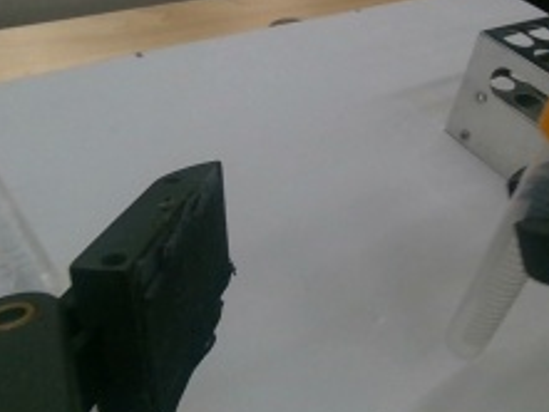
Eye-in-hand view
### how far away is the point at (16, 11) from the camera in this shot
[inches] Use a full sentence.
In this image, the depth of the point at (16, 11) is roughly 69.9 inches.

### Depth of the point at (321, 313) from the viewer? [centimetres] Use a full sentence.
Looking through the camera, the point at (321, 313) is about 24.2 centimetres away.

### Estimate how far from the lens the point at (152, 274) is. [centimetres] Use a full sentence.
Measured from the camera, the point at (152, 274) is 7.5 centimetres away.

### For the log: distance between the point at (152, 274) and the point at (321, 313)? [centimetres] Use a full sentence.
The segment joining the point at (152, 274) and the point at (321, 313) has a length of 17.5 centimetres.

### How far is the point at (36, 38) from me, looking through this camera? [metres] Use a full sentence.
Relative to the camera, the point at (36, 38) sits at a depth of 0.421 metres.

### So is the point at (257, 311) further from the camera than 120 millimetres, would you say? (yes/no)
yes

